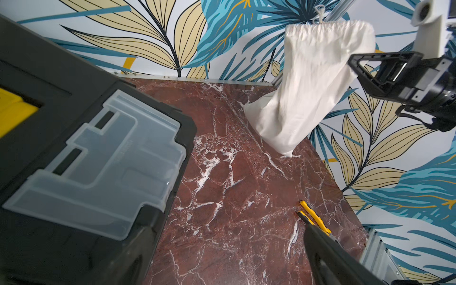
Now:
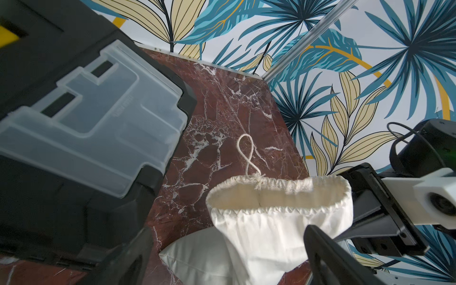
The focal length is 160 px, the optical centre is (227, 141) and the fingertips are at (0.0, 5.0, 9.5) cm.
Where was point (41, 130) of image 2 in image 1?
[53, 188]
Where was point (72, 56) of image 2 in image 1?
[79, 114]
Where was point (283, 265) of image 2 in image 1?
out of view
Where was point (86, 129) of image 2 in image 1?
[91, 179]
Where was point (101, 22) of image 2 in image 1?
[103, 77]
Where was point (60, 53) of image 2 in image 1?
[69, 114]
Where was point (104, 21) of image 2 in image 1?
[106, 75]
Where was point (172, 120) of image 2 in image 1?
[170, 155]
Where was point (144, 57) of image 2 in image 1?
[143, 99]
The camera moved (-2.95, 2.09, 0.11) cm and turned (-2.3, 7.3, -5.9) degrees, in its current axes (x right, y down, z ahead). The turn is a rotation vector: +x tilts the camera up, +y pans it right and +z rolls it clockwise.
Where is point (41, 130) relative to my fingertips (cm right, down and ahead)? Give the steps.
In image 1: (53, 188)
Lens distortion: small
With the camera's turn undone = (53, 188) rotated by (2.3, -7.3, 5.9) degrees = (-1, 166)
Shift in x = -1 − 41 = -42 px
Pixels from centre = -1 − 227 = -228 px
Depth = (focal length × move right − pixels from centre × move ahead) / shift = (160 × (-2.95) − (-228) × 0.11) / (-42) = (-472 − (-25.08)) / (-42) = -446.92 / (-42) = 10.6 cm
Right of the camera = (x − centre x) × depth / focal length = (41 − 227) × 10.6 / 160 = -12.3 cm
Down from the camera = (y − centre y) × depth / focal length = (130 − 141) × 10.6 / 160 = -0.7 cm
Offset = (right, down, depth) − fingertips = (-12.3, -0.7, 10.6) − (0.0, 5.0, 9.5) = (-12.3, -5.7, 1.1) cm
Between the fingers? no
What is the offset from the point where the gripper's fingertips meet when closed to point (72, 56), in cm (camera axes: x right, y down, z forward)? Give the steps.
In image 1: (79, 114)
Lens distortion: small
With the camera's turn undone = (79, 114) rotated by (2.3, -7.3, 5.9) degrees = (39, 84)
Shift in x = 39 − 72 = -33 px
Pixels from centre = 39 − 227 = -188 px
Depth = (focal length × move right − pixels from centre × move ahead) / shift = (160 × (-2.95) − (-188) × 0.11) / (-33) = (-472 − (-20.68)) / (-33) = -451.32 / (-33) = 13.7 cm
Right of the camera ≈ -13.3 cm
Down from the camera ≈ -6.9 cm
Offset = (right, down, depth) − fingertips = (-13.3, -6.9, 13.7) − (0.0, 5.0, 9.5) = (-13.3, -11.9, 4.2) cm
Between the fingers? no
